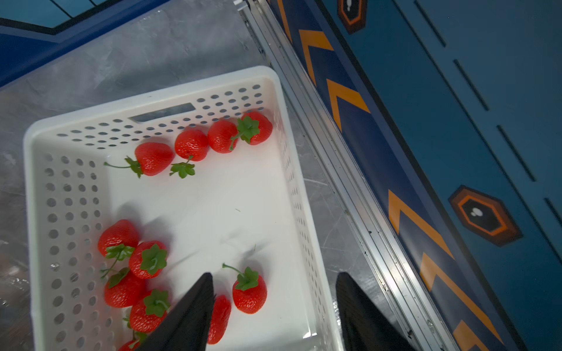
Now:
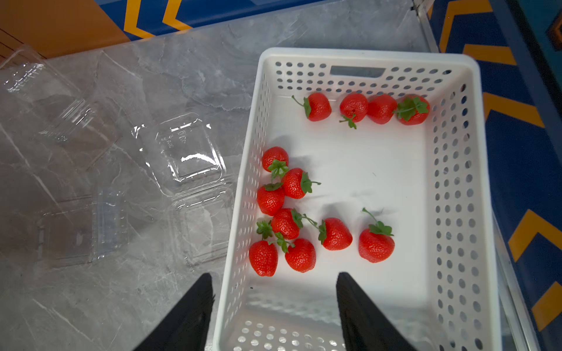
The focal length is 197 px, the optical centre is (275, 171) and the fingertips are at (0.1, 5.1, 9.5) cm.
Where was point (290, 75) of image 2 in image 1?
[94, 138]
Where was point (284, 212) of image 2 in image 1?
[138, 304]
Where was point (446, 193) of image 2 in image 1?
[305, 205]
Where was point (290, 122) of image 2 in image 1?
[126, 185]
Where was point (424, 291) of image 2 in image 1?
[312, 314]
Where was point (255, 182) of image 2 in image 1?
[96, 282]
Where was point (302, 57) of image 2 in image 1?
[83, 122]
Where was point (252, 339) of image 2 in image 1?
out of view
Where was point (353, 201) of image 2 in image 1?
[224, 248]
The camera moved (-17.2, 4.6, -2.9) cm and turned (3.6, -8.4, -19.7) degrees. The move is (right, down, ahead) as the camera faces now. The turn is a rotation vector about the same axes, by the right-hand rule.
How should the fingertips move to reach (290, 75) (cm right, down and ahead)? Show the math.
Match in image 1: (94, 138)
Lens distortion: small
With the camera's turn undone = (94, 138) rotated by (-3.6, 8.4, 19.7) degrees = (159, 106)
Shift in x = 159 - 290 = -131 px
Pixels from centre = 159 - 275 = -116 px
Depth = (focal length * move right - pixels from centre * move ahead) / shift = (197 * (-17.2) - (-116) * (-2.9)) / (-131) = (-3388.4 - 336.4) / (-131) = -3724.8 / (-131) = 28.4 cm
Right of the camera ≈ 2.2 cm
Down from the camera ≈ -13.0 cm
From the fingertips = (right, down, depth) - fingertips = (2.2, -13.0, 28.4) - (0.1, 5.1, 9.5) = (2.1, -18.1, 18.9) cm
Between the fingers? no
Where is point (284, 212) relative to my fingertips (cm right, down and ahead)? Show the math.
Match in image 1: (138, 304)
Lens distortion: small
With the camera's turn undone = (138, 304) rotated by (-3.6, 8.4, 19.7) degrees = (138, 261)
Shift in x = 138 - 284 = -146 px
Pixels from centre = 138 - 275 = -137 px
Depth = (focal length * move right - pixels from centre * move ahead) / shift = (197 * (-17.2) - (-137) * (-2.9)) / (-146) = (-3388.4 - 397.3) / (-146) = -3785.7 / (-146) = 25.9 cm
Right of the camera ≈ 1.2 cm
Down from the camera ≈ 5.0 cm
From the fingertips = (right, down, depth) - fingertips = (1.2, 5.0, 25.9) - (0.1, 5.1, 9.5) = (1.1, -0.1, 16.4) cm
Between the fingers? no
